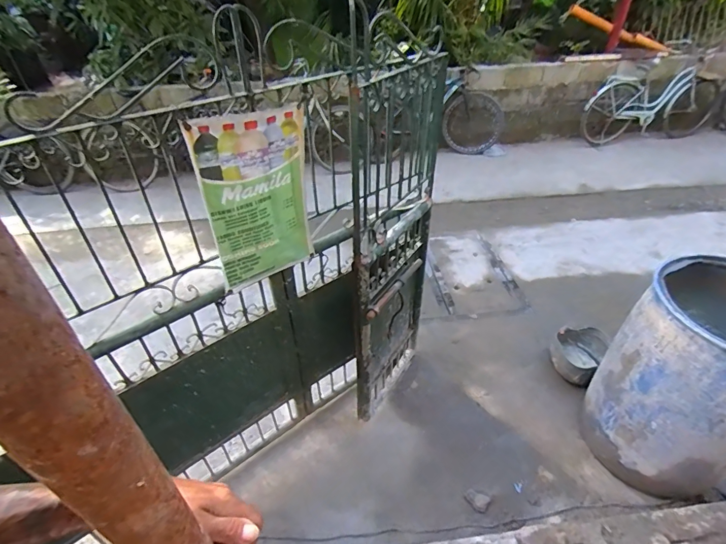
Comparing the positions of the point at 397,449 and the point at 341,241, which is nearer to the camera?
the point at 341,241

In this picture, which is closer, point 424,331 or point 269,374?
point 269,374

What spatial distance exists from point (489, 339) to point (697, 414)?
975mm

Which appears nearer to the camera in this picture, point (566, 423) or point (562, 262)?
point (566, 423)

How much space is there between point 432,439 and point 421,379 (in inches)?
11.82

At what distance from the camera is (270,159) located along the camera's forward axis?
1117 mm

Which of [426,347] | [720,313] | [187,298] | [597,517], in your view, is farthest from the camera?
[426,347]

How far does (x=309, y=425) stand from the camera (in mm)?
1839

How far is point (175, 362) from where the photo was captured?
1.233 metres

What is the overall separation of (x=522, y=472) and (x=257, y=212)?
4.898ft

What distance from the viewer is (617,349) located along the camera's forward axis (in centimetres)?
152.6

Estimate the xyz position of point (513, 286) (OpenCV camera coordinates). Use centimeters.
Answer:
(95.1, 9.1, 251.3)

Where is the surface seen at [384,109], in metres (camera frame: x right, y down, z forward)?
(0.063, -0.482, 1.181)

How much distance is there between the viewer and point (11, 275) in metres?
0.145

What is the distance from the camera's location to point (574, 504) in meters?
1.568

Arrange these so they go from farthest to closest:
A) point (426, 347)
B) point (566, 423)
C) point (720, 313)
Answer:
point (426, 347), point (566, 423), point (720, 313)

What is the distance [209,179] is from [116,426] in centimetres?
93.3

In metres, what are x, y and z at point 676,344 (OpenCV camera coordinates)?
(0.999, 0.232, 1.267)

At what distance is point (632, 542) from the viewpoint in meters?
1.386

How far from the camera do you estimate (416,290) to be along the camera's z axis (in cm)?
185.7

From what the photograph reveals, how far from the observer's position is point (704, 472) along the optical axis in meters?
1.399

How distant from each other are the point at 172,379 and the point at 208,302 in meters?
0.289

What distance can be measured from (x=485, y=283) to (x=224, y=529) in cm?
235.3
